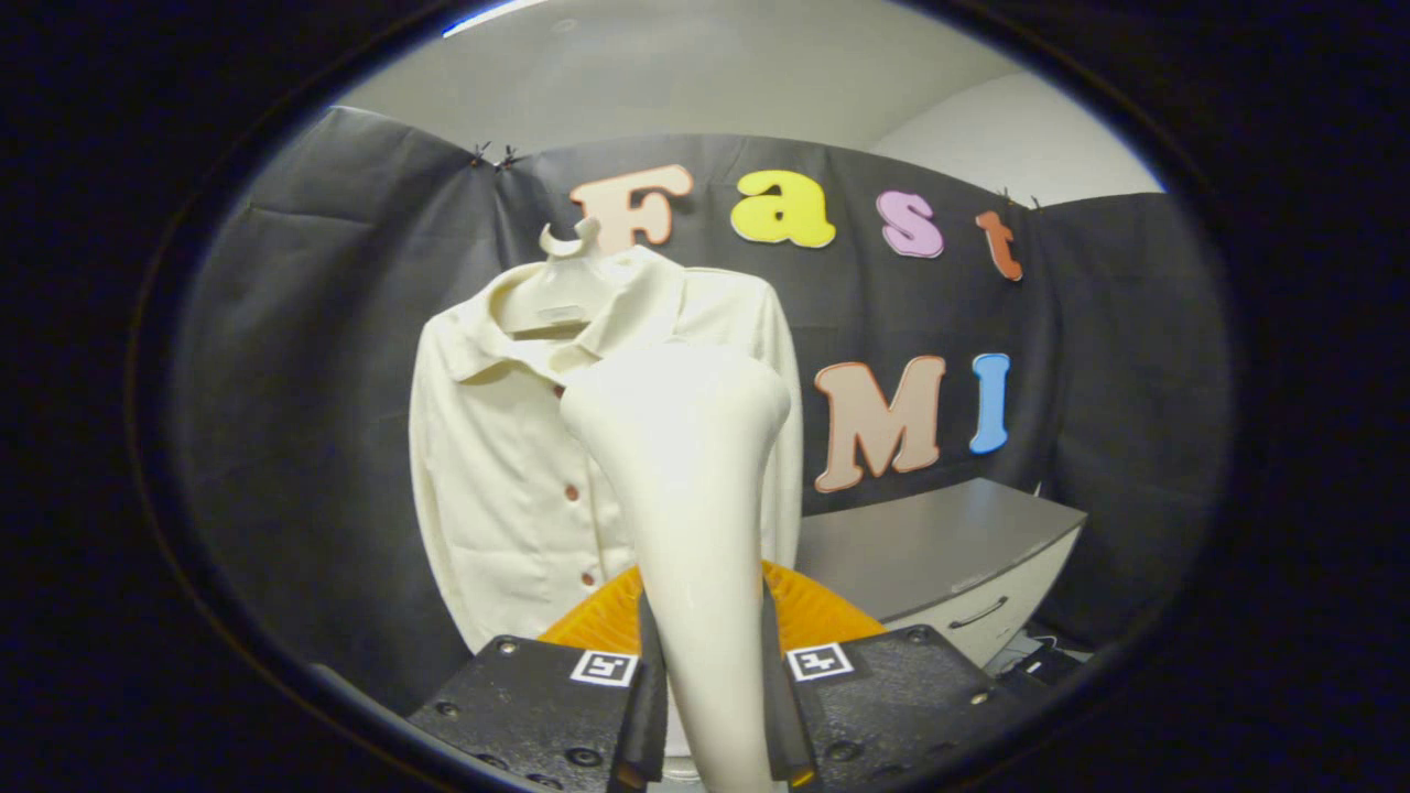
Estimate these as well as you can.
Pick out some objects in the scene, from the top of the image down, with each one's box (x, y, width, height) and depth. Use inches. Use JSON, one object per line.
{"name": "colourful decorative letter", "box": [570, 165, 123, 88], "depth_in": 25.1}
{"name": "colourful decorative letter", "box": [730, 170, 106, 78], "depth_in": 26.3}
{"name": "colourful decorative letter", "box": [877, 191, 67, 67], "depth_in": 27.3}
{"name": "white clothes hanger", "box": [495, 216, 123, 119], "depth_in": 12.1}
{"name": "cream jacket", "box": [409, 246, 393, 406], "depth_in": 11.5}
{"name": "colourful decorative letter", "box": [969, 354, 41, 101], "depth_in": 29.4}
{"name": "colourful decorative letter", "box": [815, 356, 130, 136], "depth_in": 29.3}
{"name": "white drawer cabinet", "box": [796, 479, 290, 187], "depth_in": 13.7}

